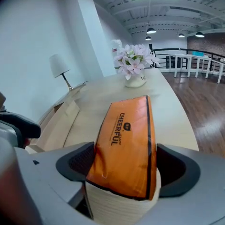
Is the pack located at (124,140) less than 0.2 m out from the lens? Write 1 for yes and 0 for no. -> 1
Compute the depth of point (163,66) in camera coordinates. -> ~221.6 cm
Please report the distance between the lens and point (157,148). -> ~6.1 cm
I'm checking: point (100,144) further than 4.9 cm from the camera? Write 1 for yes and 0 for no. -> 1
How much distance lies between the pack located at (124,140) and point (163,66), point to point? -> ~359.2 cm
